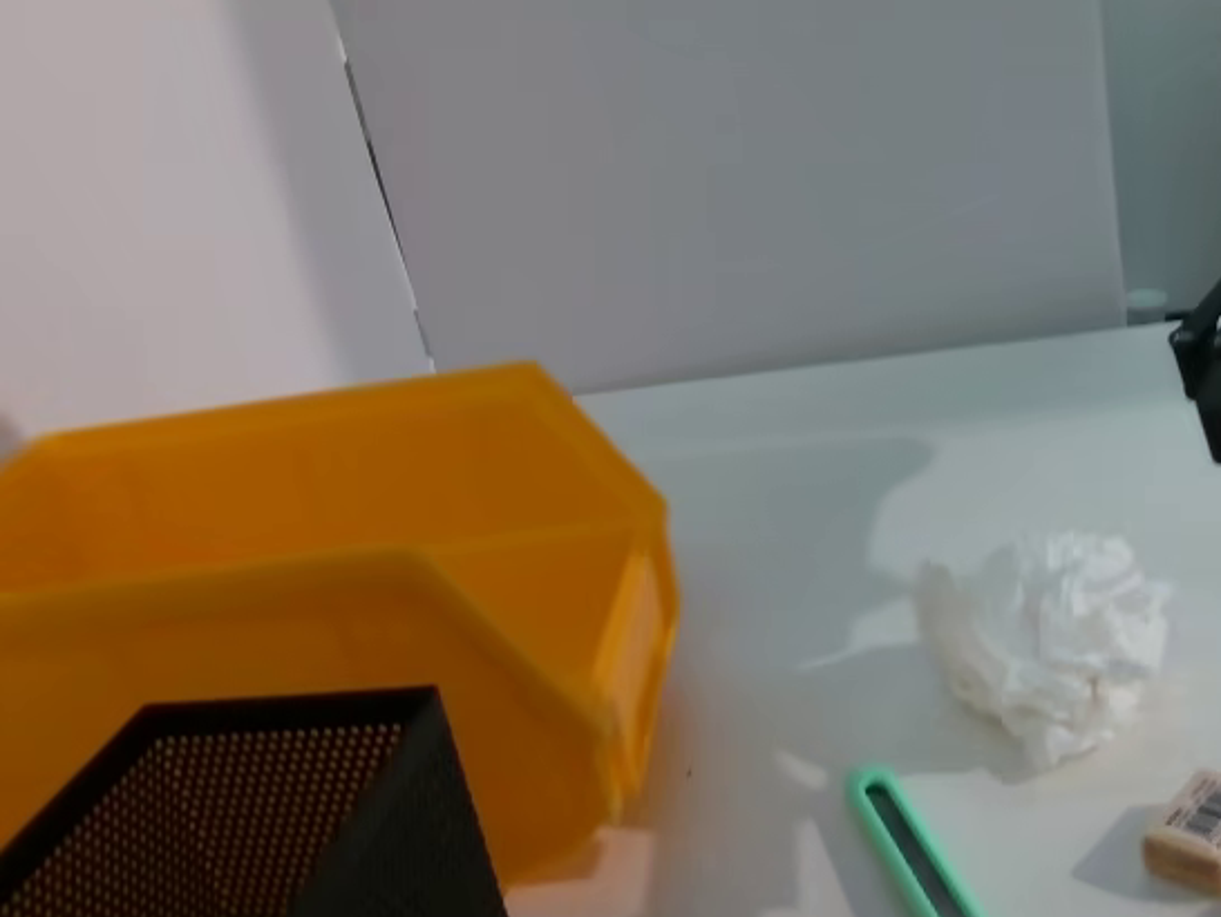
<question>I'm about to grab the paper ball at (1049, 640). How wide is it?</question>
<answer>6.9 centimeters.</answer>
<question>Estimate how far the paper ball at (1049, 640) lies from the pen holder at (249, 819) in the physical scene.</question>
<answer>22.5 centimeters.</answer>
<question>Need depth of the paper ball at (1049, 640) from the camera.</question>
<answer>40.1 centimeters.</answer>
